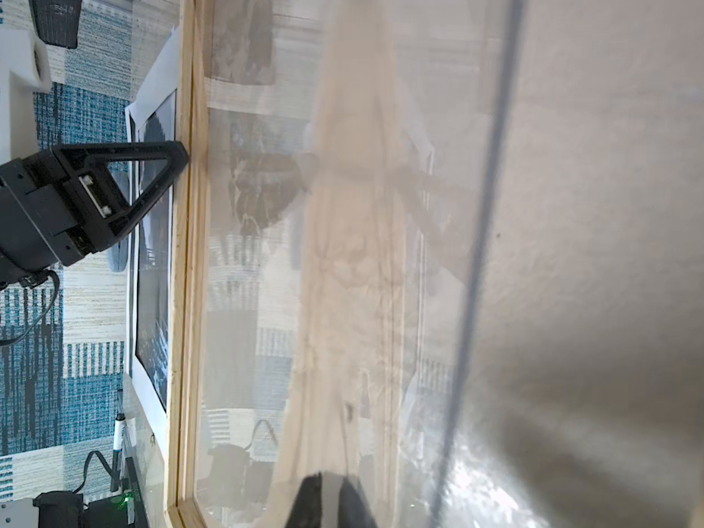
Does pixel column 474, row 305 sit beyond the 4 cm mark from the camera? Return JSON.
Answer: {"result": true}
What distance separates pixel column 417, row 460 from pixel column 474, row 305 (centimetres)? Return JSON.
Answer: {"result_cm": 5.0}
How far away does pixel column 417, row 460 sit from the point where this was shot (centimetres)? Return JSON.
Answer: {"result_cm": 11.6}
How far does pixel column 303, row 100 lie from the point of view of this shot (centimetres)? Return JSON.
Answer: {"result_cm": 17.6}
